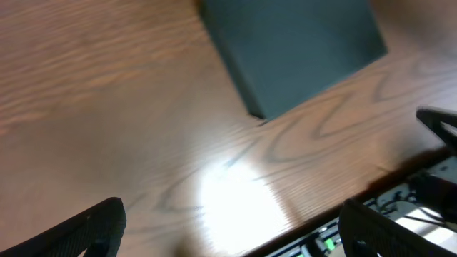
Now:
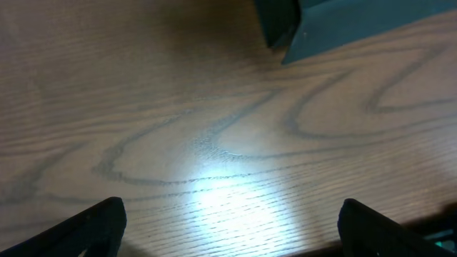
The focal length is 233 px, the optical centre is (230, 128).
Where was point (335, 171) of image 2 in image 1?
[302, 178]
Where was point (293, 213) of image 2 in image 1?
[280, 208]
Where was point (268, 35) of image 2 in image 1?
[247, 107]
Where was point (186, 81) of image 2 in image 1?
[203, 143]
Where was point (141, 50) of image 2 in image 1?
[172, 131]
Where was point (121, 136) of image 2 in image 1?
[168, 185]
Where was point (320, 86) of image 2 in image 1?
[284, 130]
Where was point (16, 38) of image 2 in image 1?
[94, 139]
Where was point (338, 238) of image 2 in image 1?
[310, 217]
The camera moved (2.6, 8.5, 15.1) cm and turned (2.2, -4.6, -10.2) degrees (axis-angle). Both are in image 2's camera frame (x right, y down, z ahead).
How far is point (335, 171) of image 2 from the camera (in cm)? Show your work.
Same point in image 1: (302, 178)
Lens distortion: small
With the camera's turn undone = (302, 178) rotated by (-2.2, 4.6, 10.2) degrees = (312, 203)
Shift in y = 203 - 171 = 32 px
Pixels from centre = 203 - 128 = 75 px
Depth = (focal length * move down - pixels from centre * move ahead) / shift = (233 * 8.5 - 75 * 15.1) / 32 = (1980.5 - 1132.5) / 32 = 848 / 32 = 26.5 cm
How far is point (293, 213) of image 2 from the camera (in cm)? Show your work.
Same point in image 1: (280, 208)
Lens distortion: small
With the camera's turn undone = (280, 208) rotated by (-2.2, 4.6, 10.2) degrees = (284, 229)
Shift in y = 229 - 213 = 16 px
Pixels from centre = 229 - 128 = 101 px
Depth = (focal length * move down - pixels from centre * move ahead) / shift = (233 * 8.5 - 101 * 15.1) / 16 = (1980.5 - 1525.1) / 16 = 455.4 / 16 = 28.5 cm
